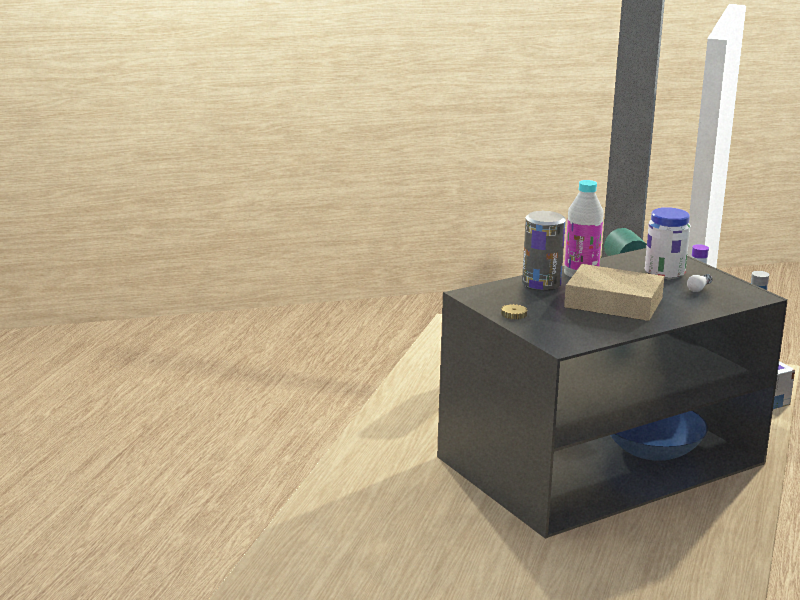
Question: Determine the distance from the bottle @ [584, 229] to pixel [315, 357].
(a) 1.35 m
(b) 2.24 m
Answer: (b) 2.24 m

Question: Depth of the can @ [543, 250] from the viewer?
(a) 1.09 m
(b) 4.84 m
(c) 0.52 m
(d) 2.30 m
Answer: (d) 2.30 m

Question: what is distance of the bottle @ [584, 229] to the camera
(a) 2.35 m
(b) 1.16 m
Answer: (a) 2.35 m

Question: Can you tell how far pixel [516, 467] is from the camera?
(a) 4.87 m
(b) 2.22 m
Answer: (b) 2.22 m

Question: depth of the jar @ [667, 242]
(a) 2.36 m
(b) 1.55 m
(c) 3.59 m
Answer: (a) 2.36 m

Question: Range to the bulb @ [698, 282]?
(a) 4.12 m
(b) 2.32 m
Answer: (b) 2.32 m

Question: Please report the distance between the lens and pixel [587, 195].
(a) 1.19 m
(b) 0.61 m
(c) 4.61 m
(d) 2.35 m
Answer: (d) 2.35 m

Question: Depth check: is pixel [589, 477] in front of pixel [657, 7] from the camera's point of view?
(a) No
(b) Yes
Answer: (b) Yes

